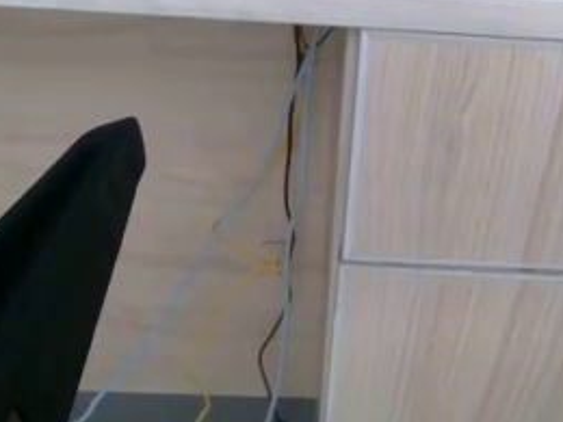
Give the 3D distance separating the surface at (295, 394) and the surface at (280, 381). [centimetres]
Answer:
Approx. 4.2 cm.
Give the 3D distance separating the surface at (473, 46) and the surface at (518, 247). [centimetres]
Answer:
Approx. 11.7 cm.
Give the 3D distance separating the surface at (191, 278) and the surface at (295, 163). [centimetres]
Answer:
Approx. 27.5 cm.
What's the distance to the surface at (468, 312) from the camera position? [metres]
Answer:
Approx. 0.365 m.
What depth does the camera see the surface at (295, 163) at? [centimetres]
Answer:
Approx. 87.0 cm.
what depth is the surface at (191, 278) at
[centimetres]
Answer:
Approx. 104.4 cm.
